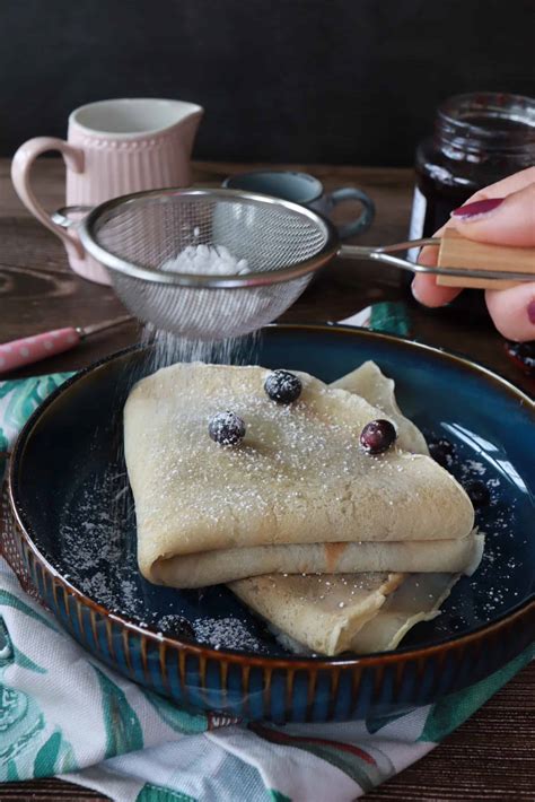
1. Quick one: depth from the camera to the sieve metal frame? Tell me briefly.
Approximately 567 mm.
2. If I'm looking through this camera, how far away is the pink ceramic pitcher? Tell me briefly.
Maybe 738 mm.
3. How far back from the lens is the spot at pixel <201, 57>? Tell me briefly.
Close to 948 mm.
